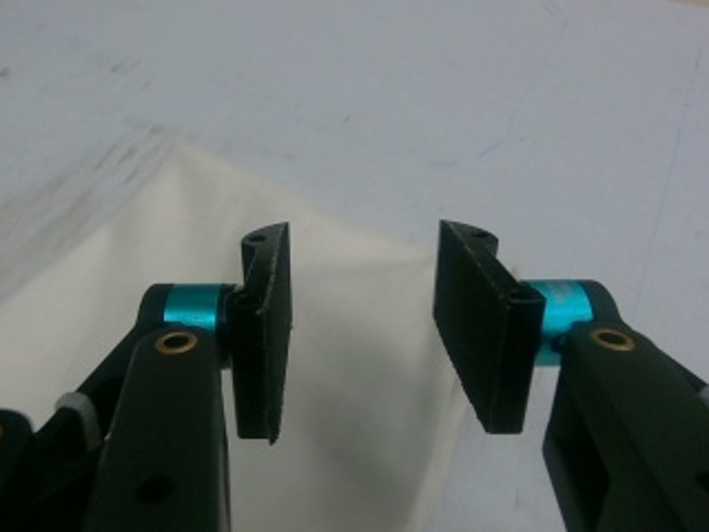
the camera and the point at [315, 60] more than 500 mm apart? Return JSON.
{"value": false}
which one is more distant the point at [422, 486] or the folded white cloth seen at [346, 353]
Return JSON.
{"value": "folded white cloth seen at [346, 353]"}
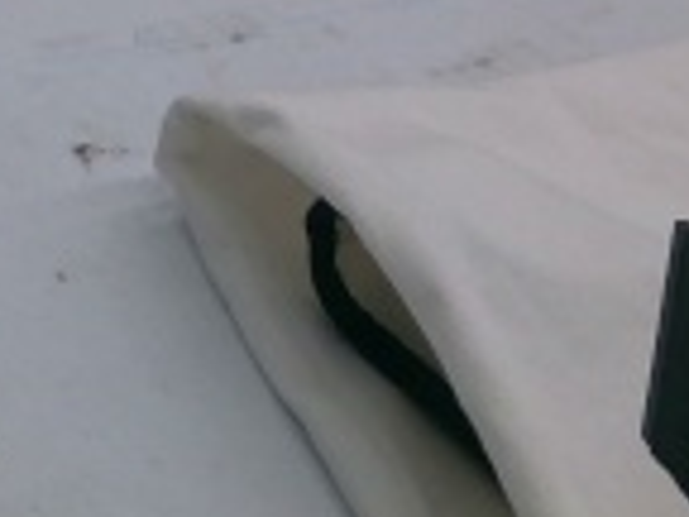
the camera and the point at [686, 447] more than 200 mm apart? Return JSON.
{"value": false}
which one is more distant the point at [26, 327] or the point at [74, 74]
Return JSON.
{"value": "point at [74, 74]"}
